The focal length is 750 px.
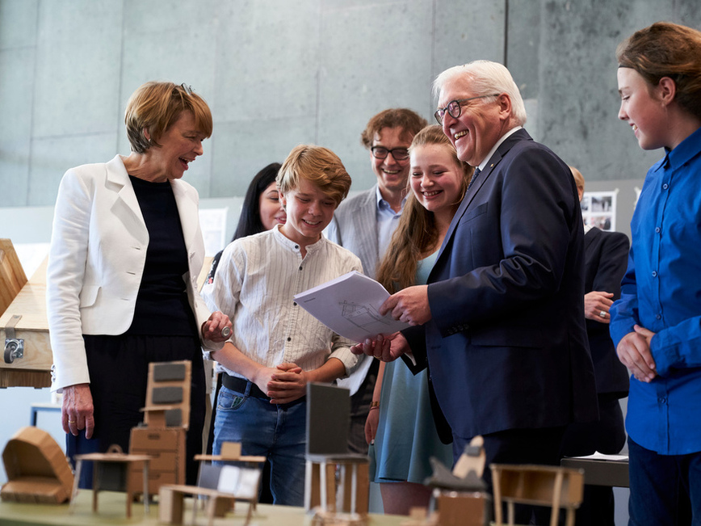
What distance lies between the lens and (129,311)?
2.02 metres

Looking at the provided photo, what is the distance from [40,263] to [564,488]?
2628 mm

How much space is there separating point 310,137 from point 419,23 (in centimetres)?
114

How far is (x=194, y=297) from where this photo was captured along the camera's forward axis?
2.18 metres

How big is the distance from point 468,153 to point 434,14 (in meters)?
3.52

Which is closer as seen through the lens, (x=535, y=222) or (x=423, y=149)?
(x=535, y=222)

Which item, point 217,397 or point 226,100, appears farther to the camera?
point 226,100

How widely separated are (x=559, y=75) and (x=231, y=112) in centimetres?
254

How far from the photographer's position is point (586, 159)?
460 cm

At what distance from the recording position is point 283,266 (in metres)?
2.50

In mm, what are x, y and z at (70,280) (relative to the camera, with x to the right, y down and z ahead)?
(-743, 47, 2022)

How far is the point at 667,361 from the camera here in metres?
1.59

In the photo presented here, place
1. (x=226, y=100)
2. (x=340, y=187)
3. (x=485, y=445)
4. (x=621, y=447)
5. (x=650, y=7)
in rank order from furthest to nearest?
(x=226, y=100) > (x=650, y=7) > (x=621, y=447) > (x=340, y=187) > (x=485, y=445)

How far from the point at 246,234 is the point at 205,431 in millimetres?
904

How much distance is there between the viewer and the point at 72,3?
660 centimetres

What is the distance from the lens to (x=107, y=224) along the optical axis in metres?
2.06

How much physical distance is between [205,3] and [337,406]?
17.8 feet

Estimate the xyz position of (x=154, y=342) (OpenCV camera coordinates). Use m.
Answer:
(-0.53, 0.21, 2.06)

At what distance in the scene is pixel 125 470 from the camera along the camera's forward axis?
1303 mm

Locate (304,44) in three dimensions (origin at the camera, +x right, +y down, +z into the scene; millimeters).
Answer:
(-353, -1658, 5744)

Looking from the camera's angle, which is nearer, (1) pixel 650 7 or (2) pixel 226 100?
(1) pixel 650 7

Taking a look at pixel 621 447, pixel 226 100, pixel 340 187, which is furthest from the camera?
pixel 226 100

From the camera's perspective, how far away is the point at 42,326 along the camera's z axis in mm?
2696
